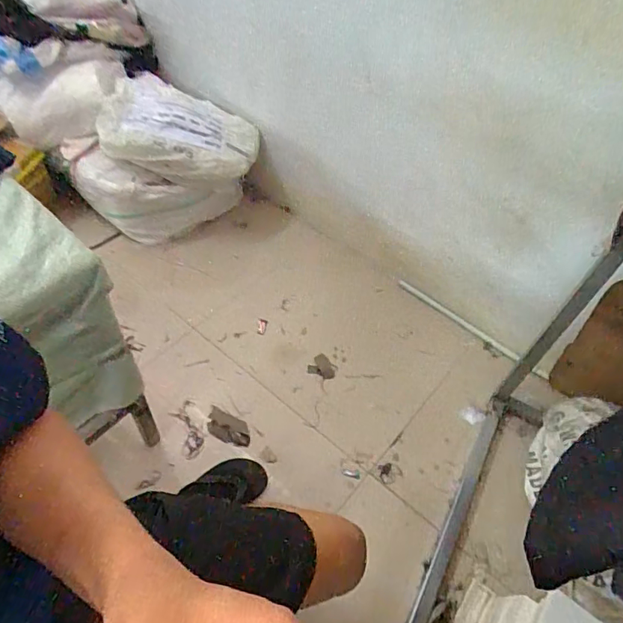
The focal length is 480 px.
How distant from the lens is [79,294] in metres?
0.639

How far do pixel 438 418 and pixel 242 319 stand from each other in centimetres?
56.7

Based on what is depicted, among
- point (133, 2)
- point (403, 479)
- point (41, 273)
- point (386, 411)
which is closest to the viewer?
point (41, 273)

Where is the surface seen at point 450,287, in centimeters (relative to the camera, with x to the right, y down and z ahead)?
(37.6, -6.6, 128.3)

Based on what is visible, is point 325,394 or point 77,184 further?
point 77,184

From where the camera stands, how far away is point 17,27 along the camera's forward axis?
1268mm

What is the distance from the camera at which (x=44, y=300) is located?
0.622 metres

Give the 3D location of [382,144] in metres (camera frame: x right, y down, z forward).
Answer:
(0.171, -0.404, 1.147)

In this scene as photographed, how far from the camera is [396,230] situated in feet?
4.249

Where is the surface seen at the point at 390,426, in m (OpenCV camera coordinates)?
(0.189, 0.275, 1.136)

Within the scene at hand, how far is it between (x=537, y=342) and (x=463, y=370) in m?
0.200

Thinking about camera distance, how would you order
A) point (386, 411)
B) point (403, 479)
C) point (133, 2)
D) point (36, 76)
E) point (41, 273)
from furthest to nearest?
point (133, 2) > point (36, 76) > point (386, 411) > point (403, 479) > point (41, 273)

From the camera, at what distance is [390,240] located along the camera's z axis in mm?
1323

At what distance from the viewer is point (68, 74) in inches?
50.11

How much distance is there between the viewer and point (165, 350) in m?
1.199

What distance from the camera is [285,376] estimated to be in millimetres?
1182

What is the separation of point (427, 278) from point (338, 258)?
26.6 centimetres

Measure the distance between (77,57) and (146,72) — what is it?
174 mm

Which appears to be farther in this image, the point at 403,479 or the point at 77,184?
the point at 77,184

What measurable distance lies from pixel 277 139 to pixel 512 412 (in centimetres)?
97.9

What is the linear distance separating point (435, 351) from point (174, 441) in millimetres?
696

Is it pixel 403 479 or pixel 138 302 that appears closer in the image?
pixel 403 479

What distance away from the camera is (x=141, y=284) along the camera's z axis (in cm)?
131.2
